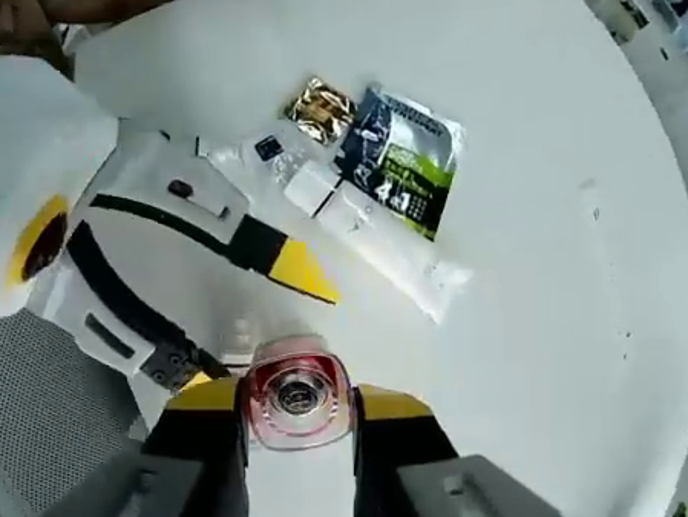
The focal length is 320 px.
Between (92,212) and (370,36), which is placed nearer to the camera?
(92,212)

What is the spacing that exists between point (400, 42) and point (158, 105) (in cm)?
29.0

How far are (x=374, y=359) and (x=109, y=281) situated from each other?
223 mm

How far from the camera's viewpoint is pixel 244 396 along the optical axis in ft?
0.328

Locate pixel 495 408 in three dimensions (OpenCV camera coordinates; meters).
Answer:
(0.166, 0.159, 0.291)

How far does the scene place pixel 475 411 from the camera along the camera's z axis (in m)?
0.287

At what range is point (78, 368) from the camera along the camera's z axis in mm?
210

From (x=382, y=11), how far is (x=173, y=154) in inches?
14.79

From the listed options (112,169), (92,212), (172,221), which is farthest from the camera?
(92,212)

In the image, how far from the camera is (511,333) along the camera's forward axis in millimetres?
302

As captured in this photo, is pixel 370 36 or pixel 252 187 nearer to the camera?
pixel 252 187

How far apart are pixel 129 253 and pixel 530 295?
0.409 metres

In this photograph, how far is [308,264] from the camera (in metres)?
0.149

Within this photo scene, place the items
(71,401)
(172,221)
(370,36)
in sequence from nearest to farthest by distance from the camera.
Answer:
(172,221), (71,401), (370,36)

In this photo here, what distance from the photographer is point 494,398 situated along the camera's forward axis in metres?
0.292

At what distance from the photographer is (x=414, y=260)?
0.888 feet

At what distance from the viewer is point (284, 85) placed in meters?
0.292

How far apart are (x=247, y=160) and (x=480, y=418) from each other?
1.136ft

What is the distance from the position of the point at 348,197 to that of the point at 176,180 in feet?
0.538

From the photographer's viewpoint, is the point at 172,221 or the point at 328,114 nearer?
the point at 172,221

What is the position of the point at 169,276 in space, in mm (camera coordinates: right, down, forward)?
(-152, 18, 253)

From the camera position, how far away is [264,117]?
284 mm

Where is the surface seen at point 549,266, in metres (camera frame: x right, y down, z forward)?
(0.240, 0.012, 0.321)
